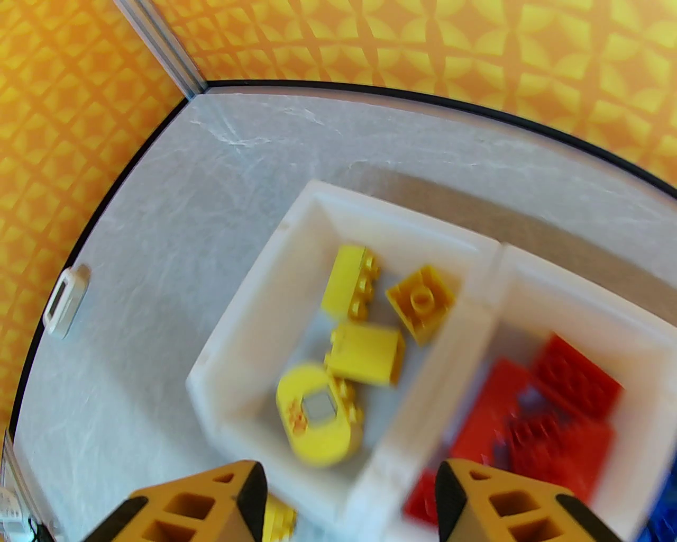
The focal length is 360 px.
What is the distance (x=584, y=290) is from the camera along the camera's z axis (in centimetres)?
14.1

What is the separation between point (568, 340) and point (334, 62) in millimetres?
375

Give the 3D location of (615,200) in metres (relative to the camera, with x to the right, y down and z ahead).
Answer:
(0.236, -0.077, 0.226)

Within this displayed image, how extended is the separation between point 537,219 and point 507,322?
0.306 feet

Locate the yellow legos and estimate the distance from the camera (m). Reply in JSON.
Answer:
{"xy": [364, 351], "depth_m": 0.209}

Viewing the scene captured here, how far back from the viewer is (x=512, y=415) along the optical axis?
17.4 centimetres

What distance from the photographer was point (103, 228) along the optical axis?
41.2 cm

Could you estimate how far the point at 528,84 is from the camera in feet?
0.821

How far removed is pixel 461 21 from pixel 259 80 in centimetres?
32.2

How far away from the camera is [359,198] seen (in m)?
0.197

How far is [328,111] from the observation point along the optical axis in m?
0.355

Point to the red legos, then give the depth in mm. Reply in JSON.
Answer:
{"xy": [549, 418], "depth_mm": 170}

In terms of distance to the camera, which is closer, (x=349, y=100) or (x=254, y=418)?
(x=254, y=418)

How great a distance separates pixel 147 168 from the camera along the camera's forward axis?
1.407ft

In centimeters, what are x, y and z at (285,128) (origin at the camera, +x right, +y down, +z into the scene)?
(-6.3, -18.0, 36.3)

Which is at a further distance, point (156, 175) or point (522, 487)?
point (156, 175)

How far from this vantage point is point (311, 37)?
1.076 feet

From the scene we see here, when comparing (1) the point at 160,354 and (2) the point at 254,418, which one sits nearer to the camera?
(2) the point at 254,418

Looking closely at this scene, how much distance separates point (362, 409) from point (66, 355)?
393mm
